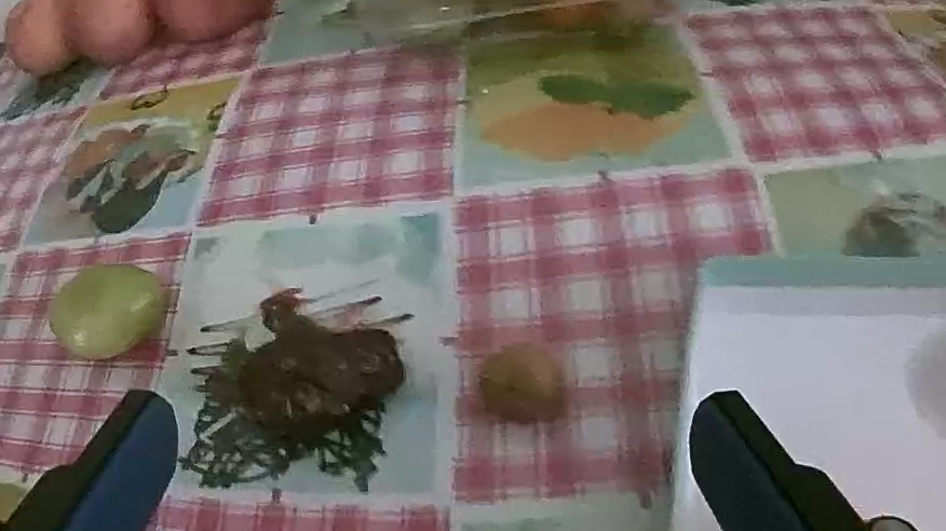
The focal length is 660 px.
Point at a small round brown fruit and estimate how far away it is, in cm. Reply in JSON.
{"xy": [525, 376], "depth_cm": 20.3}
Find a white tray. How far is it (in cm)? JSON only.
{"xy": [819, 341], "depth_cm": 20.2}
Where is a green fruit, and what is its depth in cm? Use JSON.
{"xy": [110, 302], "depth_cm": 24.7}
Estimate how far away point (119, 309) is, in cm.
24.8
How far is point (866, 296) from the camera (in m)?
0.20
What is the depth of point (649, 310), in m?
0.23
